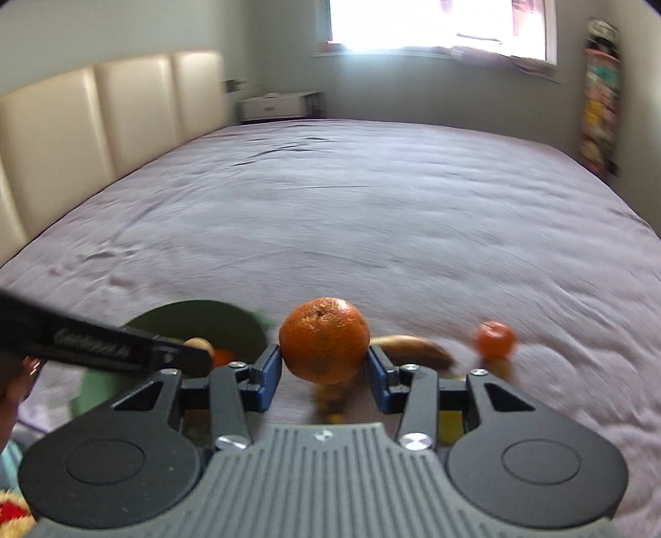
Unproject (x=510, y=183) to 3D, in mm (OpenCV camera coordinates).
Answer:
(507, -243, 757)

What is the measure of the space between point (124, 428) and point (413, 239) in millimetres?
519

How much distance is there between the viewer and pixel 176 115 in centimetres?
129.0

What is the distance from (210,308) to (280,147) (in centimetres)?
94.3

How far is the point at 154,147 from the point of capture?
121.1cm

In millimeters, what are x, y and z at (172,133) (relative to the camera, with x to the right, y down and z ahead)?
(-769, -669, 1299)

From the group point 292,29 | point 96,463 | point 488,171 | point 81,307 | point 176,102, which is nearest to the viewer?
point 96,463

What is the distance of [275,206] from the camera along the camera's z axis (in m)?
0.667

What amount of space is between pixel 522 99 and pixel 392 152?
1.582 meters

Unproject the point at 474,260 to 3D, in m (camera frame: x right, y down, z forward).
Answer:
(0.229, -0.014, 0.464)

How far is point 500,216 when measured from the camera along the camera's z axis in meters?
0.587

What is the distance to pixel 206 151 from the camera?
119.3 centimetres

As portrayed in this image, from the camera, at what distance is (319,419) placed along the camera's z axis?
276 millimetres

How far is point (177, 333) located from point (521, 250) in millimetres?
544

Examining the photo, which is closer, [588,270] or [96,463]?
[96,463]

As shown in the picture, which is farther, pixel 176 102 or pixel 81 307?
pixel 176 102

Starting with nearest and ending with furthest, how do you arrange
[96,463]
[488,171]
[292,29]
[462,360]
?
[96,463], [462,360], [488,171], [292,29]

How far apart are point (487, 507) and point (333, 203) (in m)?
0.652

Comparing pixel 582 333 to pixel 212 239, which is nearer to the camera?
pixel 582 333

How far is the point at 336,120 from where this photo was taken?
1.511 meters

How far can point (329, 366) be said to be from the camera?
130 mm

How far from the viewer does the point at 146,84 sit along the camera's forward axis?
1038mm

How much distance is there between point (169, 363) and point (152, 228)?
0.608m
